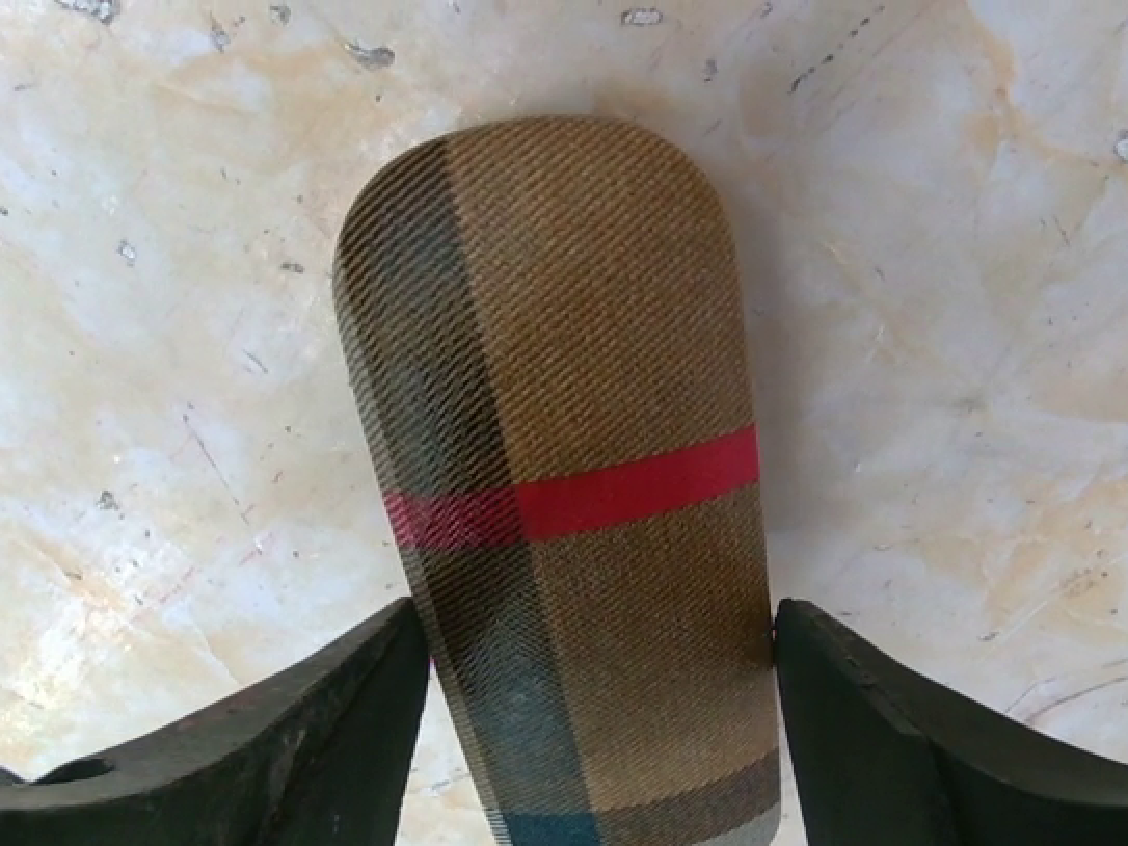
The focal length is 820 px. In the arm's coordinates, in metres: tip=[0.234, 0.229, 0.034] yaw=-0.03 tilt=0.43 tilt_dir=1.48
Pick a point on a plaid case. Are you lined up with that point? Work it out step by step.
Plaid case: at (566, 518)
Going straight down, the gripper lands at: (606, 614)
Error right in the picture ≈ -0.007 m
Error up in the picture ≈ 0.027 m
Picture right, in the arm's axes = (cos(yaw), sin(yaw)) = (cos(-0.03), sin(-0.03)) = (1.000, -0.030)
Picture up, in the arm's axes = (-sin(yaw), cos(yaw)) = (0.030, 1.000)
Move = error right × picture right + error up × picture up = -0.007 × (1.000, -0.030) + 0.027 × (0.030, 1.000) = (-0.006, 0.027) m
Target = tip + move = (0.234, 0.229) + (-0.006, 0.027) = (0.228, 0.256) m
Length of the move = √((-0.006)² + 0.027²) = 0.028 m
Lined up (within 0.02 m)? 0.028 ≥ 0.02, so no
